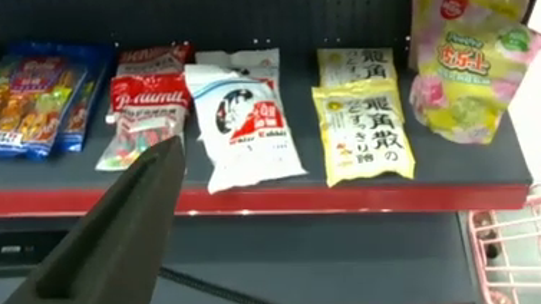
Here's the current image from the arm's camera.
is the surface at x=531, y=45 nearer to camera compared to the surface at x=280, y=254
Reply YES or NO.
YES
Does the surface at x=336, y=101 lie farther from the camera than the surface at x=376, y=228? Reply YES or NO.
NO
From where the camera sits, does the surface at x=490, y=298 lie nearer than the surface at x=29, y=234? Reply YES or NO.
YES
